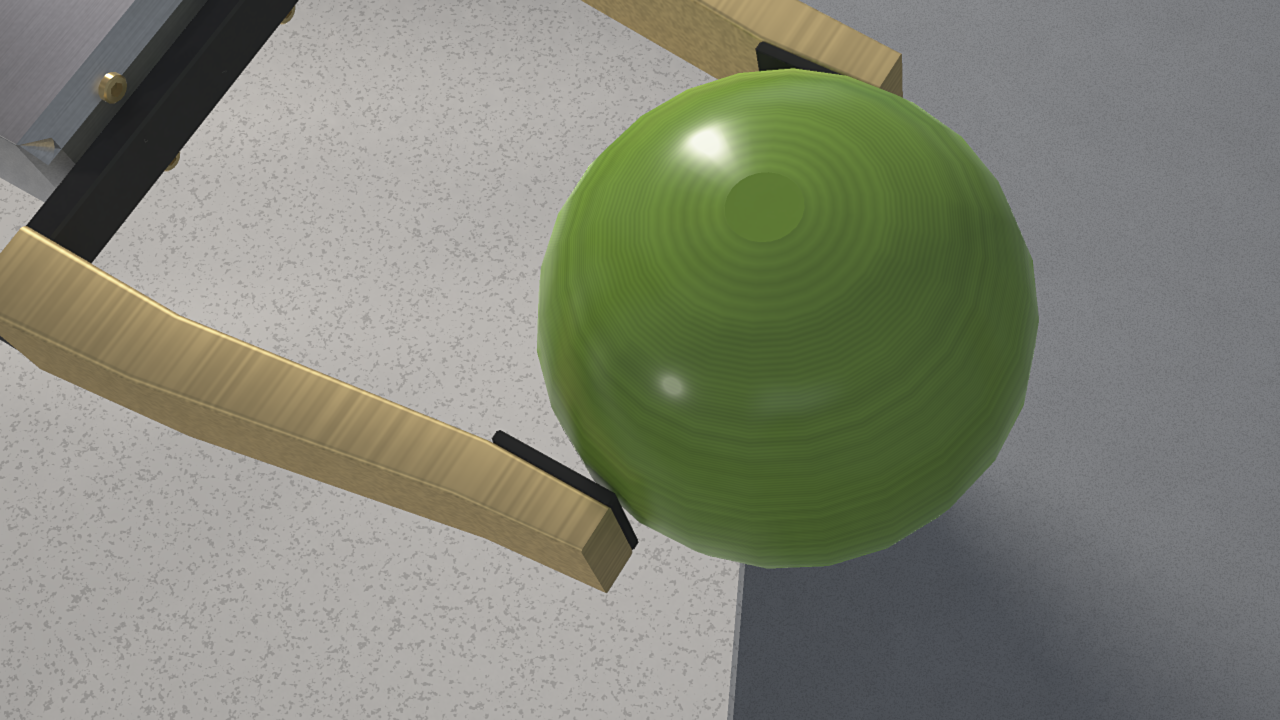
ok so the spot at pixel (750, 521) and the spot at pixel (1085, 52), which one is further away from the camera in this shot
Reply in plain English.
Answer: The spot at pixel (1085, 52) is further away.
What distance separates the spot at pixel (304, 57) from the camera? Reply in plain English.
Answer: Its depth is about 70.4 cm.
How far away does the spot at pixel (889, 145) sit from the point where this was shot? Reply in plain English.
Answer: Its depth is about 21.2 cm.
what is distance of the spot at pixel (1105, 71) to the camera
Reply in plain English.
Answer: Close to 157.3 cm.
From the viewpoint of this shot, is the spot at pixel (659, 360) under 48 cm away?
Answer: Yes
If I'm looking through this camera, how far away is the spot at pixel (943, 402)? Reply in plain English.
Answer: Depth: 20.7 cm.
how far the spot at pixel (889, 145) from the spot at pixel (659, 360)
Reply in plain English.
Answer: 4.1 cm
